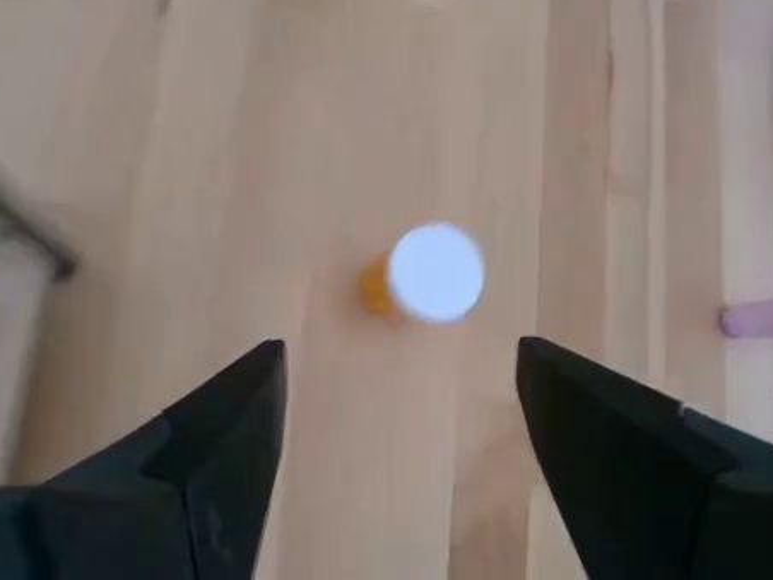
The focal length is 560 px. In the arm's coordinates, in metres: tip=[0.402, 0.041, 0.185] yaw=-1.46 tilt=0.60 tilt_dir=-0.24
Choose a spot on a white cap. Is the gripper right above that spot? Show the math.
White cap: at (433, 269)
Where the gripper would land: (290, 375)
Gap right in the image: about 0.058 m
Gap up in the image: about 0.048 m
Image right, in the arm's axes = (cos(yaw), sin(yaw)) = (cos(-1.46), sin(-1.46)) = (0.111, -0.994)
Image up, in the arm's axes = (-sin(yaw), cos(yaw)) = (0.994, 0.111)
Move = gap right * image right + gap up * image up = 0.058 * (0.111, -0.994) + 0.048 * (0.994, 0.111) = (0.054, -0.052) m
Target = tip + move = (0.402, 0.041) + (0.054, -0.052) = (0.456, -0.011) m
Length of the move = sqrt(0.054^2 + (-0.052)^2) = 0.075 m
Lined up (within 0.02 m)? 0.075 >= 0.02, so no
